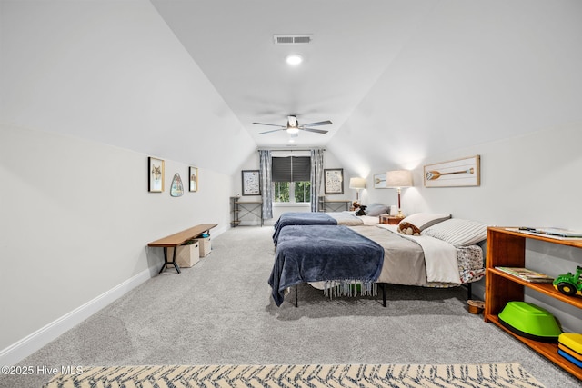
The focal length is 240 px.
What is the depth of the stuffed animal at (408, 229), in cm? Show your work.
Edge pixels: (398, 227), (420, 232)
True size: about 29.0 cm
Size in the image = sqrt((420 - 398)^2 + (232 - 227)^2) = 23 px
Depth = focal length * true size / size in the image = 240 * 29.0 / 23 = 302.6 cm
